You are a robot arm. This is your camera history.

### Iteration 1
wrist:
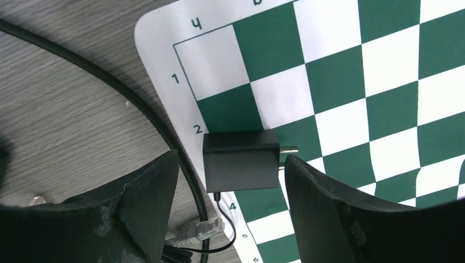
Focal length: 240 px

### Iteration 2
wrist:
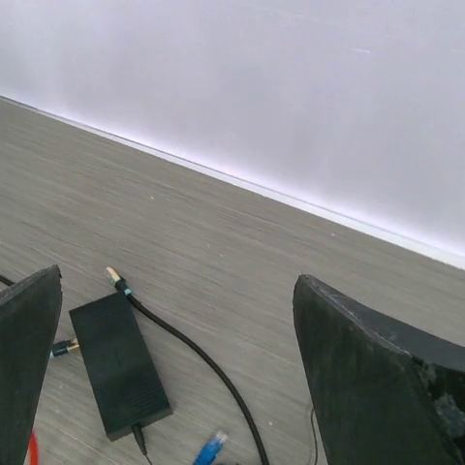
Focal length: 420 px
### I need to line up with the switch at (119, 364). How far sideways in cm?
Around 5.9 cm to the left.

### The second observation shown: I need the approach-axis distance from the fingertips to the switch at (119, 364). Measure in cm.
8.7 cm from the fingertips.

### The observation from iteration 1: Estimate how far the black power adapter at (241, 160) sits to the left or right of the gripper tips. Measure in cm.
Should be 0.8 cm to the right.

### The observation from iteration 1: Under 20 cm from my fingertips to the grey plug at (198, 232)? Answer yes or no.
Yes.

